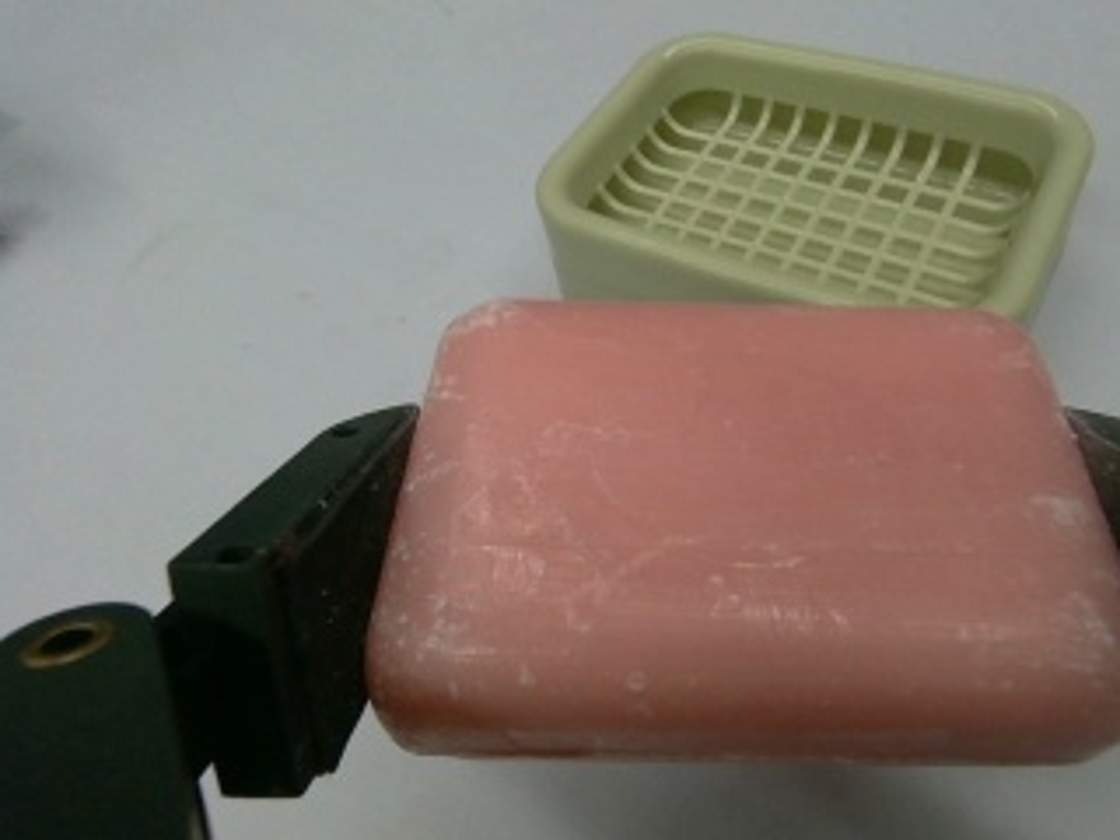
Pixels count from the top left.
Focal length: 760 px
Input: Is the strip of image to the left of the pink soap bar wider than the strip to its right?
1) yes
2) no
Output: 1
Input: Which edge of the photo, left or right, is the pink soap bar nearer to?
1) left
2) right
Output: 2
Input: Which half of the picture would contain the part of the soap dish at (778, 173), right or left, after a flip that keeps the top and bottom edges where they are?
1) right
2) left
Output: 2
